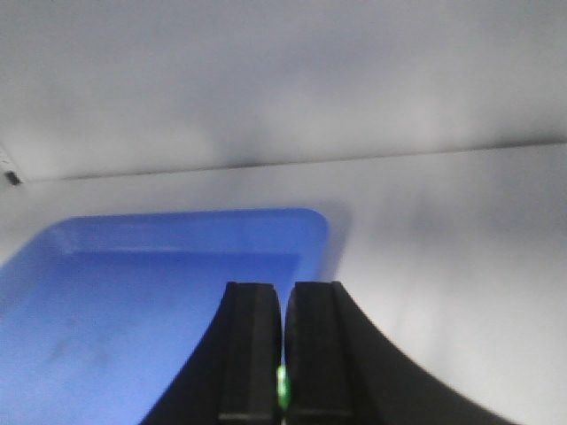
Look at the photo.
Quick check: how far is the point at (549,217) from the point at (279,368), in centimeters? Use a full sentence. The distance from the point at (549,217) to the point at (279,368) is 29.9 cm.
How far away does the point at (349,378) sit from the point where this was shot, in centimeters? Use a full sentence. The point at (349,378) has a depth from the camera of 8.1 cm.
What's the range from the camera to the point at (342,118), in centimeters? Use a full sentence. The distance from the camera to the point at (342,118) is 45.3 cm.
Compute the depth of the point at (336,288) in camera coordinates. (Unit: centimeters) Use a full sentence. The depth of the point at (336,288) is 11.2 cm.
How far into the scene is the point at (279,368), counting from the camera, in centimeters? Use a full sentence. The camera is separated from the point at (279,368) by 8.4 cm.
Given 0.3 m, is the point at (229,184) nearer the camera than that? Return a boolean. False
